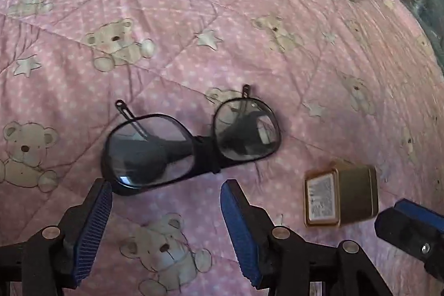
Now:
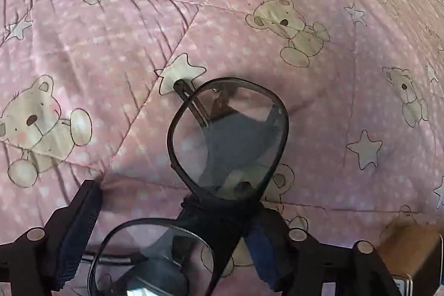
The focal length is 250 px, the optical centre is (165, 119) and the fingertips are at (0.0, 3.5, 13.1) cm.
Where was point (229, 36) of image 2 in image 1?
[239, 27]
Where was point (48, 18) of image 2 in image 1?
out of view
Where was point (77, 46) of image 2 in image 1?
[151, 9]
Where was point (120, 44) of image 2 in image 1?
[177, 15]
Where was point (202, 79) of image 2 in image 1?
[220, 44]
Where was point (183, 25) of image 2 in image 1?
[214, 15]
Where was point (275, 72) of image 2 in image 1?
[261, 51]
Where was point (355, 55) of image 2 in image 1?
[320, 59]
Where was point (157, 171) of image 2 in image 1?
[188, 79]
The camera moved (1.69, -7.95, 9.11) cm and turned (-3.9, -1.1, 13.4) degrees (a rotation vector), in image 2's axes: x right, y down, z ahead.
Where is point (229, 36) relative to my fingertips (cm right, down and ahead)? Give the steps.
Match in image 1: (239, 27)
Lens distortion: too large to triangulate
Depth by eye ≈ 14.9 cm
Right of the camera ≈ 4.0 cm
Down from the camera ≈ -5.3 cm
Offset = (right, down, depth) - fingertips = (4.0, -5.3, 14.9) - (0.0, 3.5, 13.1) = (4.0, -8.8, 1.8) cm
Between the fingers? no
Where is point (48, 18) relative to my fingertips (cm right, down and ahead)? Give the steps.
Match in image 1: out of view, so can't triangulate
Depth by eye ≈ 15.7 cm
Right of the camera ≈ -8.5 cm
Down from the camera ≈ -7.3 cm
Offset = (right, down, depth) - fingertips = (-8.5, -7.3, 15.7) - (0.0, 3.5, 13.1) = (-8.5, -10.8, 2.6) cm
Between the fingers? no
